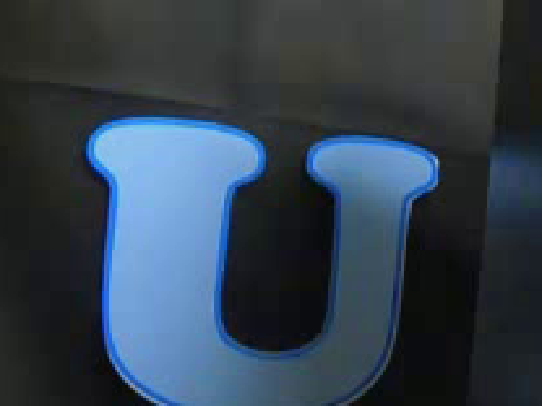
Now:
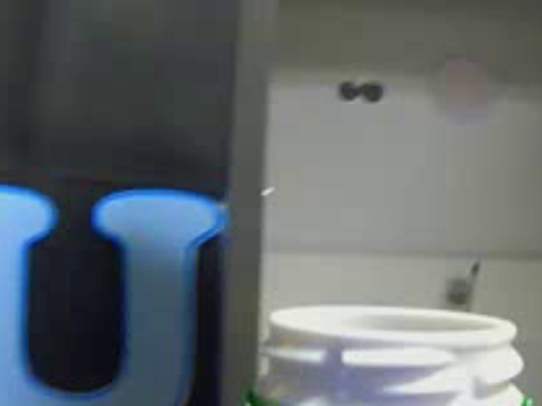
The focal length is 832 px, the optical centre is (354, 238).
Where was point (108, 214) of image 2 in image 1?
[321, 161]
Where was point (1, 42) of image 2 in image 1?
out of view
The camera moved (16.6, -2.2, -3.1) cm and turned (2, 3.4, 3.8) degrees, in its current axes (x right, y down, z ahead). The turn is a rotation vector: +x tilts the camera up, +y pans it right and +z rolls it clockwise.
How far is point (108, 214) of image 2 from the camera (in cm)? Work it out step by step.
In image 1: (321, 161)
Lens distortion: too large to triangulate
Estimated depth ≈ 80.2 cm
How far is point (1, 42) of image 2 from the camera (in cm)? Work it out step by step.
In image 1: out of view, so can't triangulate
Estimated depth ≈ 78.3 cm
